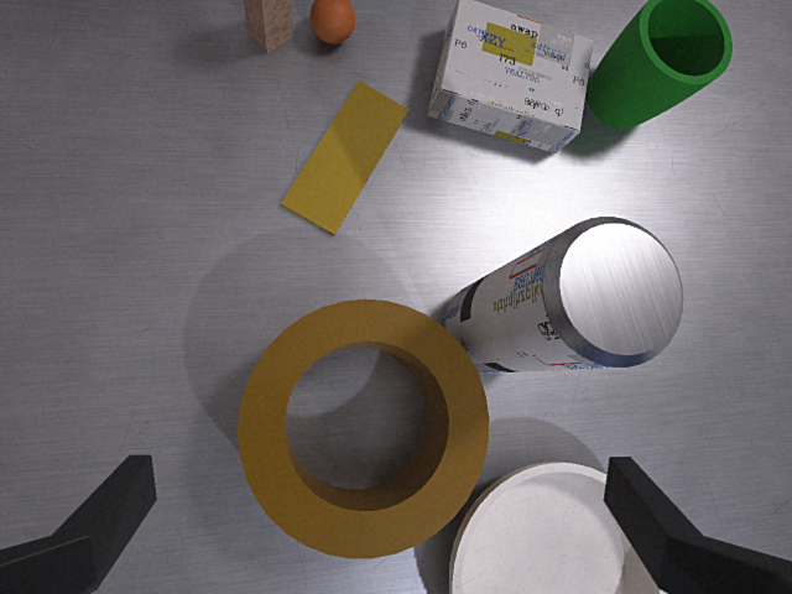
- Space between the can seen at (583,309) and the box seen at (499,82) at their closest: 0.09 meters
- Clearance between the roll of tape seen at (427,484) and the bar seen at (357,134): 0.04 meters
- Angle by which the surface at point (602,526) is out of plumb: 90 degrees
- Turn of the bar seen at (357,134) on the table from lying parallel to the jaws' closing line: 62 degrees
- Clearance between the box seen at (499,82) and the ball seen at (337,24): 0.05 meters
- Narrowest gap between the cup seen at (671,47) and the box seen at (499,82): 0.01 meters
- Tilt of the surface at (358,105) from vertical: 90 degrees
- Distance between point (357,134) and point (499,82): 0.09 meters
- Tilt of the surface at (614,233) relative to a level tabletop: 0 degrees
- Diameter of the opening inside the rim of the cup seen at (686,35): 0.05 meters
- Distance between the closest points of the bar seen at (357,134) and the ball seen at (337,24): 0.02 meters
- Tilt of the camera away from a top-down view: 14 degrees
